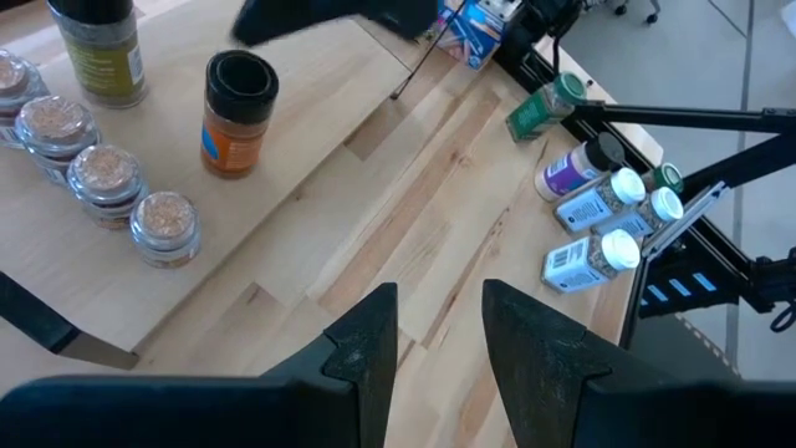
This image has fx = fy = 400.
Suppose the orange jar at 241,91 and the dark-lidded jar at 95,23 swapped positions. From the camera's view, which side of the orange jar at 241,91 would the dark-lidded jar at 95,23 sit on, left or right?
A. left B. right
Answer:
B
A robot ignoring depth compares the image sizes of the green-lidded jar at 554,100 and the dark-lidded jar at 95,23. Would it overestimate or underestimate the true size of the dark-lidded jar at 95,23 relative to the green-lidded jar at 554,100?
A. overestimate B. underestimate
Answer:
A
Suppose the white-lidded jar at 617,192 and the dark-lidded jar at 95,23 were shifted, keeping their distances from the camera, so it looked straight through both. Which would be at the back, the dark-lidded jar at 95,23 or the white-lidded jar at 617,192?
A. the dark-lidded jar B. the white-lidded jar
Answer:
B
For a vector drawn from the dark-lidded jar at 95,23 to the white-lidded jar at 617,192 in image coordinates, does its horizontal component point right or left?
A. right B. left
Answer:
A
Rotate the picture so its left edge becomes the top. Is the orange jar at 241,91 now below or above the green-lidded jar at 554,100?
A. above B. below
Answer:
A
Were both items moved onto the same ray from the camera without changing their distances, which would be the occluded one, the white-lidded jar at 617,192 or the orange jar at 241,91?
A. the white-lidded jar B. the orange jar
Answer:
A
